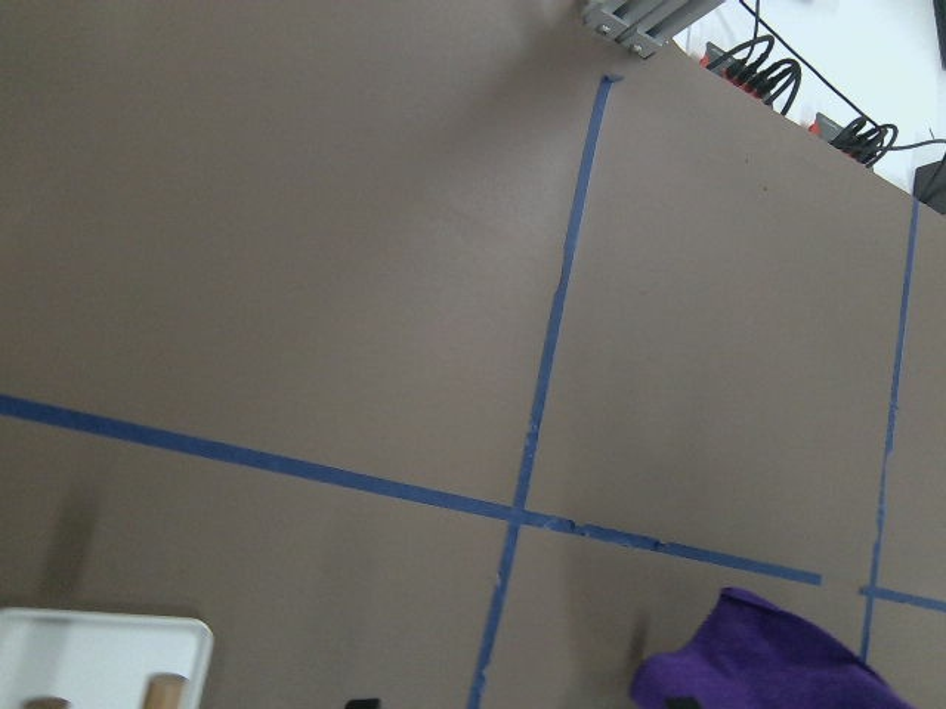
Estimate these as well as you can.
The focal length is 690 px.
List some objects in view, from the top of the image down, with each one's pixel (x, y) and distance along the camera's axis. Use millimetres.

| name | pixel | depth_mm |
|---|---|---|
| purple cloth | [750, 652] | 519 |
| white tray | [90, 660] | 352 |

